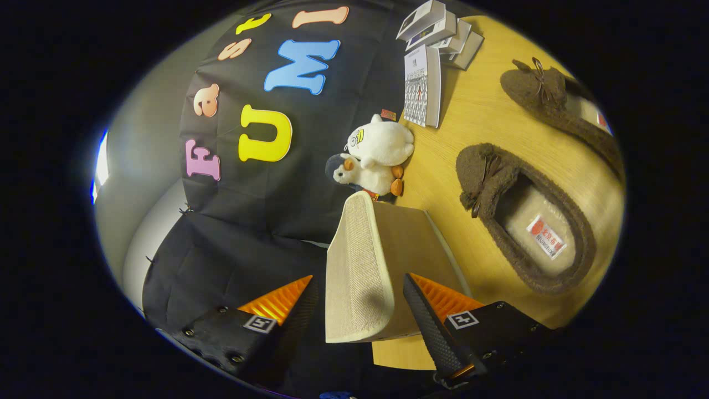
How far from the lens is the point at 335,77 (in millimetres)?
568

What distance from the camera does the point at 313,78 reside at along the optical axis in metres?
0.567

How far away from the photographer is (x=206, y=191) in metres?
0.852

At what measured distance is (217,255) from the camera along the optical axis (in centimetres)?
76.5

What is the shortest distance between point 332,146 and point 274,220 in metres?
0.610

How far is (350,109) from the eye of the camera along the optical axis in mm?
672

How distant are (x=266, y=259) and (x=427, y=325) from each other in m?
0.997

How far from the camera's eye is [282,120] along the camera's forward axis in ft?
2.233

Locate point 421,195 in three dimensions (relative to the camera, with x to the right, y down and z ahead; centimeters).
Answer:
(14.7, -3.0, 41.0)

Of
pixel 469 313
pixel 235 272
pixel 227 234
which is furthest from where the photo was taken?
pixel 227 234

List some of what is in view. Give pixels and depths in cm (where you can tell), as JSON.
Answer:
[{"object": "wooden table", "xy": [487, 117], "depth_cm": 21.4}, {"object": "lid", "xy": [354, 266]}, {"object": "black cloth wall", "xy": [266, 232], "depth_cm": 99.8}]

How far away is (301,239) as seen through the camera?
1.103 m

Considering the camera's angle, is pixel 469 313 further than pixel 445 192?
No

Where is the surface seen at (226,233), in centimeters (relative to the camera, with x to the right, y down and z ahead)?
(-81.4, 18.6, 89.0)

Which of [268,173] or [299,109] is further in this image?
[268,173]

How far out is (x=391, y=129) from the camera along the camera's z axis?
17.45 inches

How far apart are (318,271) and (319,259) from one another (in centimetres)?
8.7

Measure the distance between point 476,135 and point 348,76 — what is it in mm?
628
